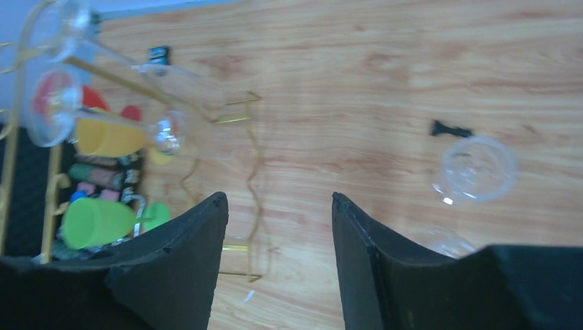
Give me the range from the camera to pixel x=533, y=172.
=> The photo places pixel x=533, y=172 at a depth of 40.5 centimetres.
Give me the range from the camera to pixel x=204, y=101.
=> The photo places pixel x=204, y=101 at a depth of 63.3 centimetres.
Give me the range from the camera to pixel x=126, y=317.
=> The photo places pixel x=126, y=317 at a depth of 6.4 centimetres.
